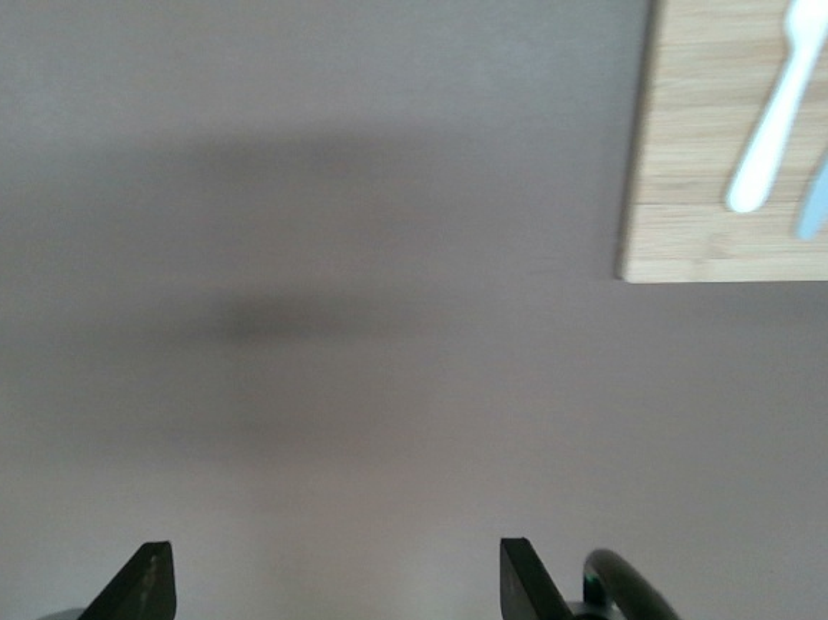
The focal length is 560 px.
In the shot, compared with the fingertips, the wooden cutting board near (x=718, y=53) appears higher.
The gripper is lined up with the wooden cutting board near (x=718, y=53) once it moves 8.6 inches right and 8.4 inches up.
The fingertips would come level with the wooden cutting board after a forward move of 7.3 inches.
